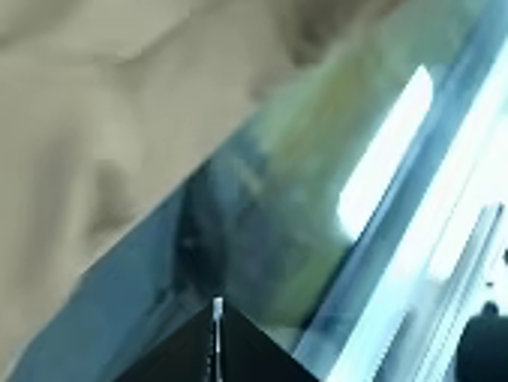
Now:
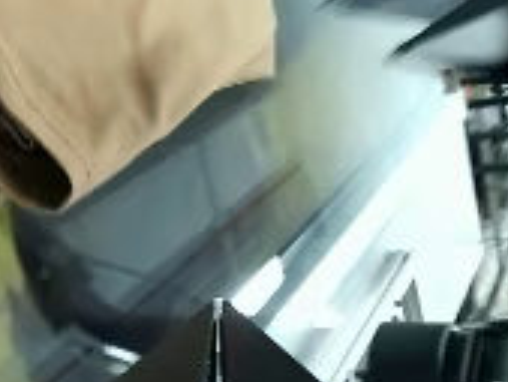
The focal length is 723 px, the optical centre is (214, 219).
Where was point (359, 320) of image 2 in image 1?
[443, 317]
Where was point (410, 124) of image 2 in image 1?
[492, 28]
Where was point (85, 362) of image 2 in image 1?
out of view
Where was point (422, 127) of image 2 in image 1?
out of view
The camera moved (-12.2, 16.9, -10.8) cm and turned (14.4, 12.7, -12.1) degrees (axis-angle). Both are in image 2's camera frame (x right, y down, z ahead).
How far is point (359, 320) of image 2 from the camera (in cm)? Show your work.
Match in image 1: (443, 317)
Lens distortion: small
Corrected for the turn = (443, 317) rotated by (-14.4, -12.7, 12.1) degrees = (241, 535)
Disparity in y = 535 − 320 = 215 px
Pixels from centre = 535 − 219 = 316 px
Depth = (focal length × move down − pixels from centre × move ahead) ÷ disparity = (723 × 16.9 − 316 × (-10.8)) ÷ 215 = (12218.7 − (-3412.8)) ÷ 215 = 15631.5 ÷ 215 = 72.7 cm
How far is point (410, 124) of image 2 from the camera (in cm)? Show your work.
Match in image 1: (492, 28)
Lens distortion: small
Corrected for the turn = (492, 28) rotated by (-14.4, -12.7, 12.1) degrees = (328, 260)
Disparity in y = 260 − 124 = 136 px
Pixels from centre = 260 − 219 = 41 px
Depth = (focal length × move down − pixels from centre × move ahead) ÷ disparity = (723 × 16.9 − 41 × (-10.8)) ÷ 136 = (12218.7 − (-442.8)) ÷ 136 = 12661.5 ÷ 136 = 93.1 cm
